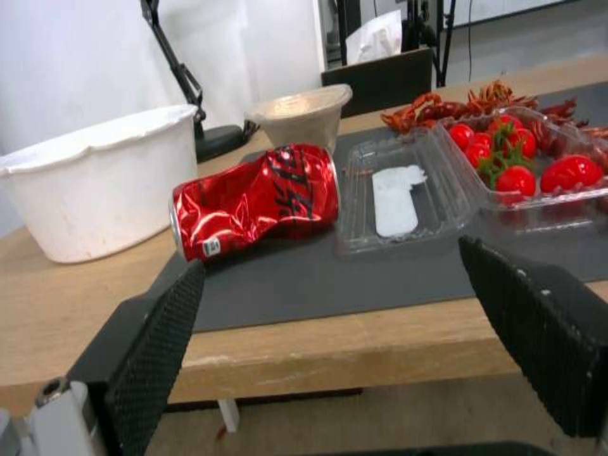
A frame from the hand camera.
How far back from the lens is the point at (216,264)? Give it in cm. Number only. -> 27.0
What depth does the camera see the point at (301,415) at? Give it in cm. Number only. -> 107.3
I need to know if the point at (561,207) is closer than 15 cm to the camera. -> No.
